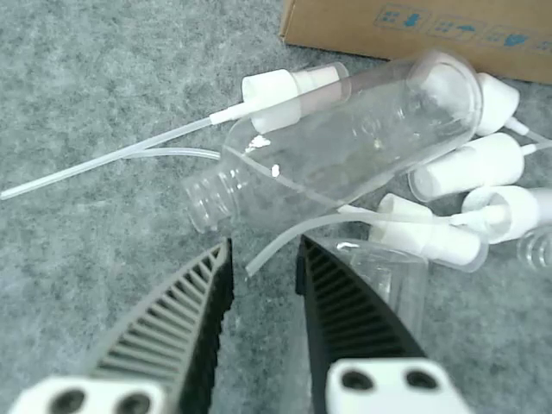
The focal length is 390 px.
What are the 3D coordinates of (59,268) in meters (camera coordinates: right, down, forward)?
(-0.089, 0.024, 0.159)

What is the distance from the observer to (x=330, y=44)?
0.19 metres

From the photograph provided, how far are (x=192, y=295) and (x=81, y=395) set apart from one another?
0.04m

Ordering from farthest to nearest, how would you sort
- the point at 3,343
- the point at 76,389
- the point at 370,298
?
the point at 3,343, the point at 370,298, the point at 76,389

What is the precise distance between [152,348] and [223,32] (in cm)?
15.2

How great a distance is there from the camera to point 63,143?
0.17m

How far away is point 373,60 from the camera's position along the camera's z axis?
0.20 meters

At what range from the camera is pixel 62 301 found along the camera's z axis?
158 millimetres

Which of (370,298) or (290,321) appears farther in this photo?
(290,321)

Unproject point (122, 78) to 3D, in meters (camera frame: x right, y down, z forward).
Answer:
(-0.069, -0.060, 0.176)

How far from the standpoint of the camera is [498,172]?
0.534 feet

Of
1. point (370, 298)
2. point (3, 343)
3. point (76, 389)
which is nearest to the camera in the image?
point (76, 389)

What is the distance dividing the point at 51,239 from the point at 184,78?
9.0 centimetres

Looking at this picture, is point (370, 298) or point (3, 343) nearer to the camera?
point (370, 298)

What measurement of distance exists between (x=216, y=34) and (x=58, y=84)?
0.246 feet

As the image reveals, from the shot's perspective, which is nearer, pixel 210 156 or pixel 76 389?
pixel 76 389

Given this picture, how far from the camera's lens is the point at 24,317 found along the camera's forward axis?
0.500 ft

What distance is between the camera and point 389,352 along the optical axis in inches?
3.25

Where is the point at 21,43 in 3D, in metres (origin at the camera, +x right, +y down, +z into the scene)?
(-0.115, -0.075, 0.175)

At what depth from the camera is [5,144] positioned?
6.40 inches

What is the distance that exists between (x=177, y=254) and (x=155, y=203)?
0.078ft

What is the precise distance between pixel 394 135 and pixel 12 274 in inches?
6.49

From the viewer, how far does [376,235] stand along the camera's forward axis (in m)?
0.17
